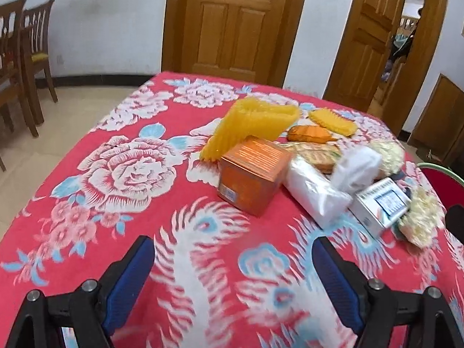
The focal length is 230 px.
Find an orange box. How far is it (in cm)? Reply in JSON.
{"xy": [255, 167], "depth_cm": 17.0}
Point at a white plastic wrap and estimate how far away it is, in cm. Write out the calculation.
Position in the image: (307, 185)
Opposite edges: (300, 204), (325, 177)
Apparent size = √((325 - 300)² + (204 - 177)²) = 37 px
True size ≈ 3.3 cm
Depth = focal length × true size / apparent size = 230 × 3.3 / 37 = 20.5 cm
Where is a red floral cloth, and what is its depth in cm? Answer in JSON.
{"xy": [232, 322], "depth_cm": 12.1}
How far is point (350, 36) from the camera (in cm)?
130.7
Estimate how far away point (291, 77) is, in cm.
160.2
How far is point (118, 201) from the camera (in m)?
0.177
